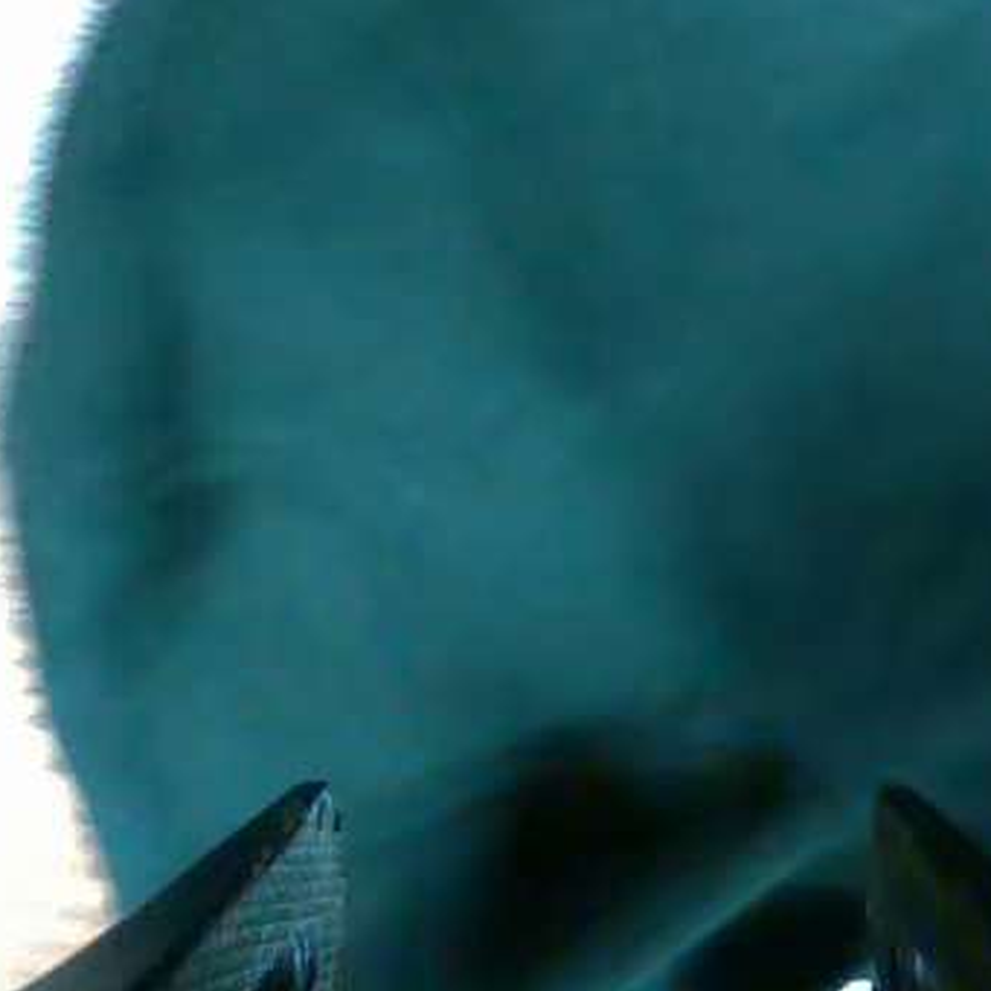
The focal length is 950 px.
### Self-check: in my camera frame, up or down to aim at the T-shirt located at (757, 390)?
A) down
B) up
B

